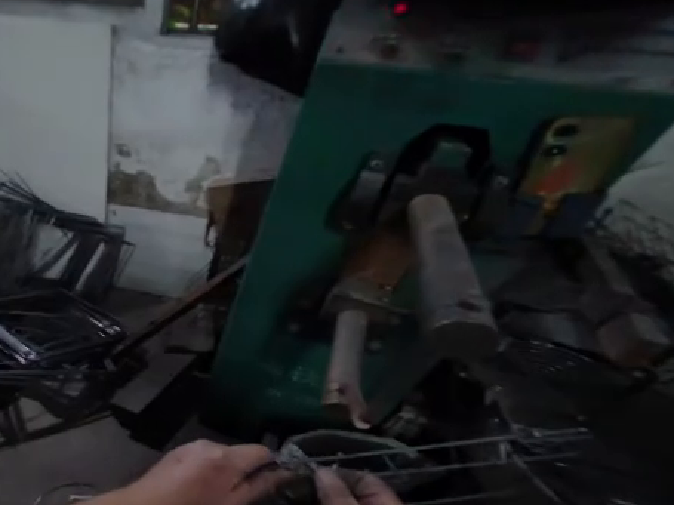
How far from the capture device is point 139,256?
1.452 m

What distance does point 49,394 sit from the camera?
0.969 metres

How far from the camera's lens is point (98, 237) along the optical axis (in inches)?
51.17

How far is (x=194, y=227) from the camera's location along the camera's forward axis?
149.1 centimetres

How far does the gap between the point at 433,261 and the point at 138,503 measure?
1.042ft

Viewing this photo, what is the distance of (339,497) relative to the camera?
0.966 feet

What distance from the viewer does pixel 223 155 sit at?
4.331 feet

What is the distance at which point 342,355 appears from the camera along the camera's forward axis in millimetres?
605

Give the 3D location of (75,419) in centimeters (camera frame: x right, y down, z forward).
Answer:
(-60.1, 53.1, 93.8)

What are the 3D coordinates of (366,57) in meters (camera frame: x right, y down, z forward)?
(0.018, -0.270, 0.611)

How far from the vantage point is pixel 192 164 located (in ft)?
4.396

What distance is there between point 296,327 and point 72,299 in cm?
82.4

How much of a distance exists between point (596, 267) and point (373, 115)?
1.052ft

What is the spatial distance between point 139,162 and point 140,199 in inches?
5.58

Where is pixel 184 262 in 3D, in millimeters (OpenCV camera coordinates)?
(-471, 23, 1488)

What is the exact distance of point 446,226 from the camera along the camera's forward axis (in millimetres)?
498

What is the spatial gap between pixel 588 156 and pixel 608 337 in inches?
10.30

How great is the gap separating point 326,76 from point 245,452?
538 millimetres
